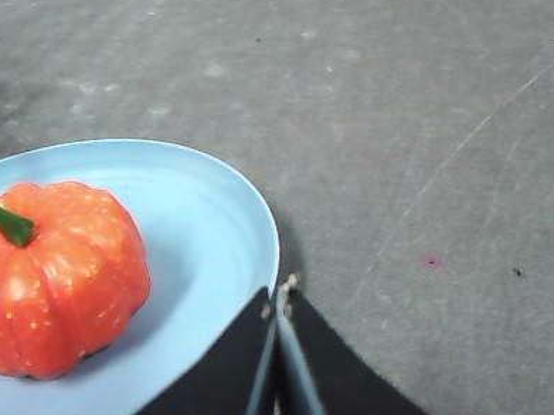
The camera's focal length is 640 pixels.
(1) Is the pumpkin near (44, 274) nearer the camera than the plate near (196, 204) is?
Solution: Yes
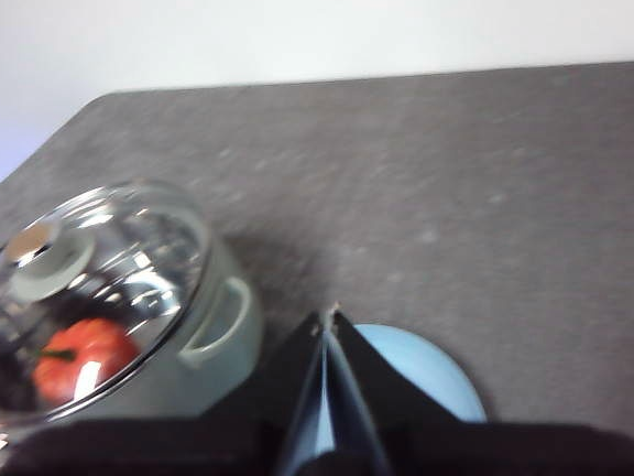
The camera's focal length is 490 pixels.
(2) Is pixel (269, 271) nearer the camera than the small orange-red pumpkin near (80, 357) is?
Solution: No
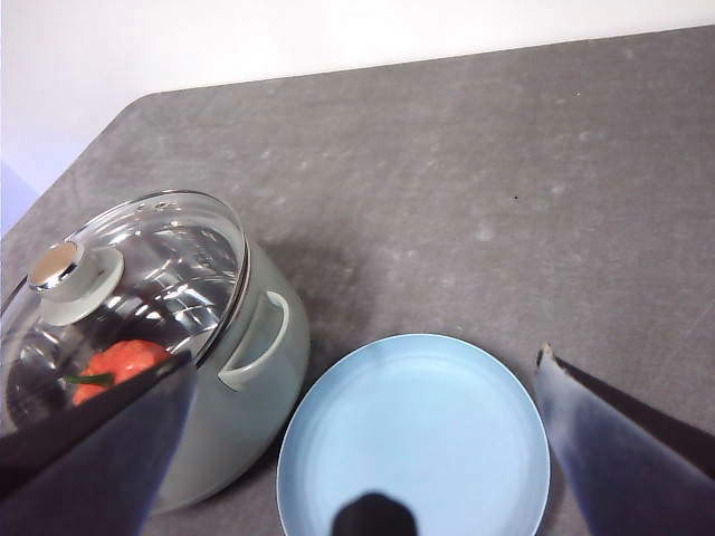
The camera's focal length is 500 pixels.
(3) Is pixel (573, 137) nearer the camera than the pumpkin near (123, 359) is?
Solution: No
